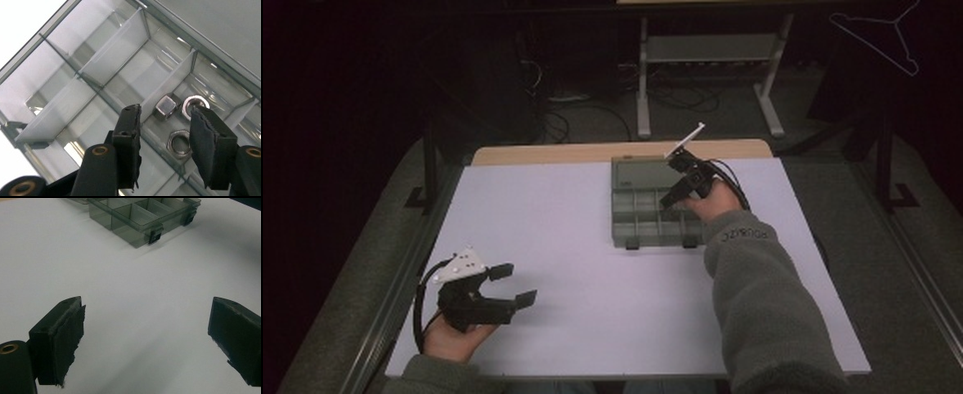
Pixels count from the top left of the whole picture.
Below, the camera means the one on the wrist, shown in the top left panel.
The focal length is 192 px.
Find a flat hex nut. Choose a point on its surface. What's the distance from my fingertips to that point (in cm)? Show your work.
Where the fingertips would meet: pixel (161, 116), depth ~ 11.2 cm
Flat hex nut: pixel (179, 143), depth ~ 15.2 cm
Forward = object depth - fingertip depth = 15.2 - 11.2 = 4.0 cm
Right of the fingertips ~ 1.8 cm
Down from the fingertips ~ 2.4 cm
Distance = sqrt(forward**2 + right**2 + down**2) = sqrt(4.0**2 + 1.8**2 + 2.4**2) = 5.0 cm
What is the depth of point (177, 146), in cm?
15.2
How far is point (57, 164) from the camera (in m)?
0.17
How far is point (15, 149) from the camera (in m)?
0.18
